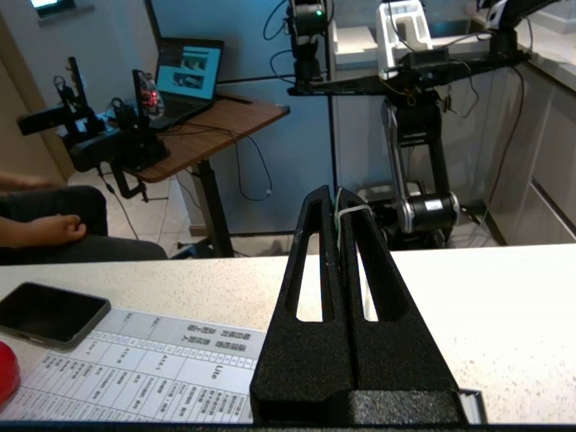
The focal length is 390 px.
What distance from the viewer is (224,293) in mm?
536

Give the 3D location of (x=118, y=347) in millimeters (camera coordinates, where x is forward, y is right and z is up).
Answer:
(483, -208, -161)

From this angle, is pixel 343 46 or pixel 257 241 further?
pixel 257 241

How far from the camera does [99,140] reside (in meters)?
0.905

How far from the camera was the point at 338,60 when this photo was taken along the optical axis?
155.7 cm

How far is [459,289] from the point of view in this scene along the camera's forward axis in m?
0.485

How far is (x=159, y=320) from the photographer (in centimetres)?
51.2

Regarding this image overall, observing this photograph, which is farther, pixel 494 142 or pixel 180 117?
pixel 494 142

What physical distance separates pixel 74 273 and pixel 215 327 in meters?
0.268

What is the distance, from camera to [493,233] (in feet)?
5.779

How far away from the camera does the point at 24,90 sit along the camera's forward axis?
218.2cm

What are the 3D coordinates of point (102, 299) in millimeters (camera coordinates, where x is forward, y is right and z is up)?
(536, -252, -114)

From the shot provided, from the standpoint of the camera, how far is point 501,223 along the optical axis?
165.8 centimetres

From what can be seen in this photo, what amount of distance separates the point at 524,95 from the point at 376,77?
1.786 ft

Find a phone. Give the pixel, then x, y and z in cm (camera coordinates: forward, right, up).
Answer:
(44, 314), at (52.9, -32.7, -13.2)

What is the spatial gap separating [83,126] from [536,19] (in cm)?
165.9

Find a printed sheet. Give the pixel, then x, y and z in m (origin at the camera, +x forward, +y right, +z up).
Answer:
[149, 365], at (0.457, -0.162, -0.175)

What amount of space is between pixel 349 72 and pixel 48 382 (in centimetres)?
146.3

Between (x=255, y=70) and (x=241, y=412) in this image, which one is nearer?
(x=241, y=412)
